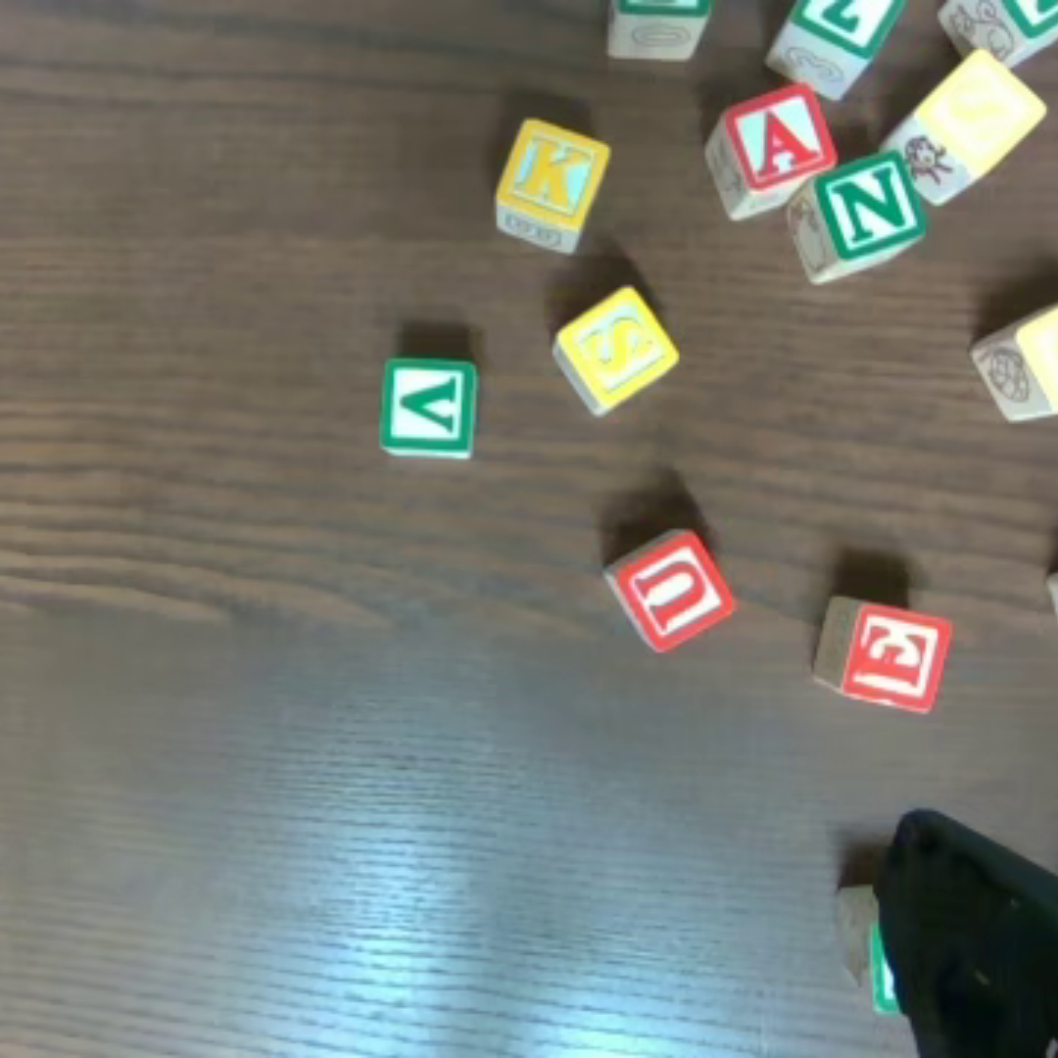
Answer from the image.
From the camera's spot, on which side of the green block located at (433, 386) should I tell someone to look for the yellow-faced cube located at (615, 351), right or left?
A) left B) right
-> B)
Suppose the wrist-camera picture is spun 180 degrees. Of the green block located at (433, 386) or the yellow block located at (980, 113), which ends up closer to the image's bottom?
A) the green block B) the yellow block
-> B)
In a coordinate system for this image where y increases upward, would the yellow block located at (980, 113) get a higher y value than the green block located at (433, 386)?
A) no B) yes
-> B)
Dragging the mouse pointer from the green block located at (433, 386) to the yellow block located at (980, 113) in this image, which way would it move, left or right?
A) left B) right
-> B)
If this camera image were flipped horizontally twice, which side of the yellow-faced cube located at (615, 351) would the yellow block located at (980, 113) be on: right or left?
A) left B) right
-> B)
